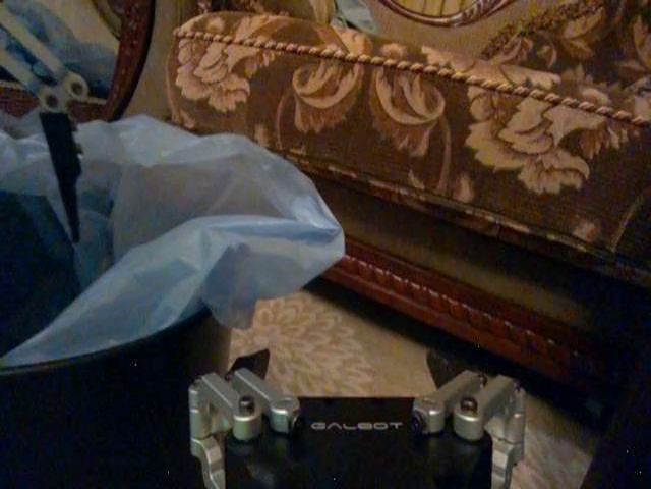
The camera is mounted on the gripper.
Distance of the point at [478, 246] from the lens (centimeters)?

64.9

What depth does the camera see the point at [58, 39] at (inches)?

46.9

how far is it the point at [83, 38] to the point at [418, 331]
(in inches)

57.4

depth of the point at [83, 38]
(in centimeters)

125.7

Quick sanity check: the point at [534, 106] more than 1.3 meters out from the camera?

no

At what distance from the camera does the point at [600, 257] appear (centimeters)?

51.7

